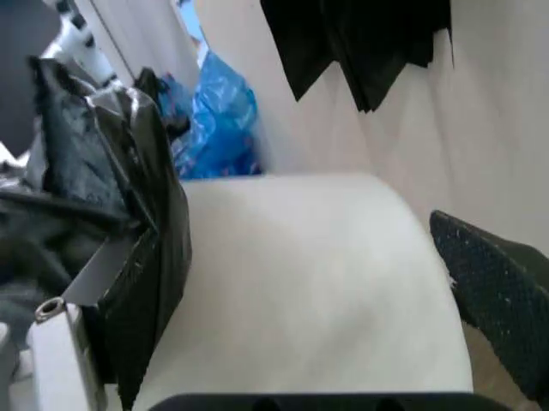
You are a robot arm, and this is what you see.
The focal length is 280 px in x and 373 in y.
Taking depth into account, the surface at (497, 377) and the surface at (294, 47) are 49.1 cm apart.
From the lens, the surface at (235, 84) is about 73.2 cm away.
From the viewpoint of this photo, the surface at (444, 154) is 38.2 cm away.
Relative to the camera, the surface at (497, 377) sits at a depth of 43.7 cm.
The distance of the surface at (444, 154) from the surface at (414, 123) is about 5.1 cm.
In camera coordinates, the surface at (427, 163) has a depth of 41.2 cm.
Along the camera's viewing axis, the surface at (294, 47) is 38.3 cm out.
